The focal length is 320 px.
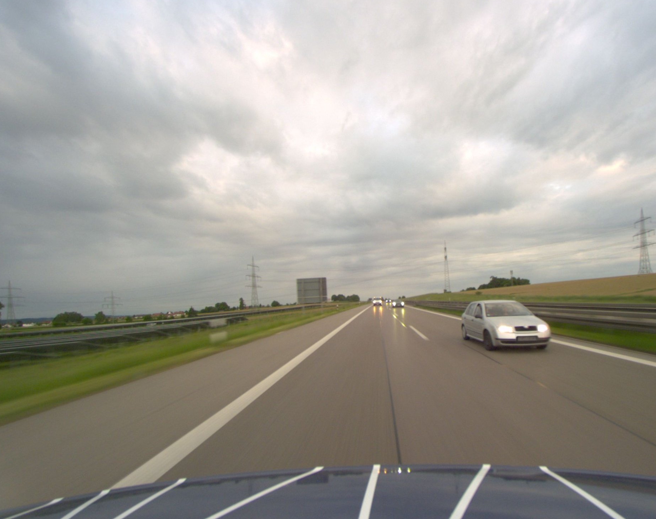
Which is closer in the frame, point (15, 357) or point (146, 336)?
point (15, 357)

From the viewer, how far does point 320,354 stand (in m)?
9.95

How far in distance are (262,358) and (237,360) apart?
2.34 ft

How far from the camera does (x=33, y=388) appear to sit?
7.65 m

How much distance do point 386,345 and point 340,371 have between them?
4144 mm

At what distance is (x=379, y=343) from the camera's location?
38.3ft

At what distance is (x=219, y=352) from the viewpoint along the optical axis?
448 inches

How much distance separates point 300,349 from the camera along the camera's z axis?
11.5 meters

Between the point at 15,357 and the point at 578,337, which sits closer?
the point at 578,337

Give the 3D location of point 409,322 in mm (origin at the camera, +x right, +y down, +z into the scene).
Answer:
(5534, 4226, 20988)

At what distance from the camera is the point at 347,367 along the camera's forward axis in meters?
7.78

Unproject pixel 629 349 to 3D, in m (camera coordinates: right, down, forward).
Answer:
(8.02, 2.33, 7.29)

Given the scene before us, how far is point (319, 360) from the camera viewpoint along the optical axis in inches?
355

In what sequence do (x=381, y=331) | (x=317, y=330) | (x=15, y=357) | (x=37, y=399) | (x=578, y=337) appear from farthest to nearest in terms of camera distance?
(x=15, y=357) > (x=317, y=330) > (x=381, y=331) > (x=578, y=337) > (x=37, y=399)

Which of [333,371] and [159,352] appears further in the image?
[159,352]

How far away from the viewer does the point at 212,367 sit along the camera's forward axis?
8.95 m

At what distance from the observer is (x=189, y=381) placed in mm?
7380

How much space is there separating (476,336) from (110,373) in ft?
37.2

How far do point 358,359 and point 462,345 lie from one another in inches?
156

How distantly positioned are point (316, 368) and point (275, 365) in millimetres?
1232

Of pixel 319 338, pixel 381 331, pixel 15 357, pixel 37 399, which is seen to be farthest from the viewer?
pixel 15 357

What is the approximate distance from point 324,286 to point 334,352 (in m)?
33.5

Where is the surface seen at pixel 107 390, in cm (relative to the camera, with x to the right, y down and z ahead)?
(-429, 263, 688)
